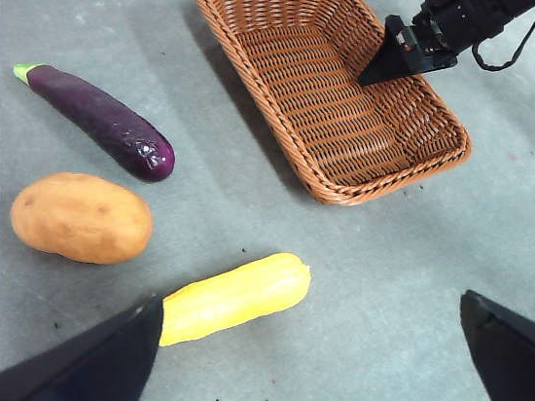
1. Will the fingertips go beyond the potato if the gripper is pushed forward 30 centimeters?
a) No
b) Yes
b
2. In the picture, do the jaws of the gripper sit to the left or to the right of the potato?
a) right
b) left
a
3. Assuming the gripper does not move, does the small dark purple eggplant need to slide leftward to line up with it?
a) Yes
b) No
b
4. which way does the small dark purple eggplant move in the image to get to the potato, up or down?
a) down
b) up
a
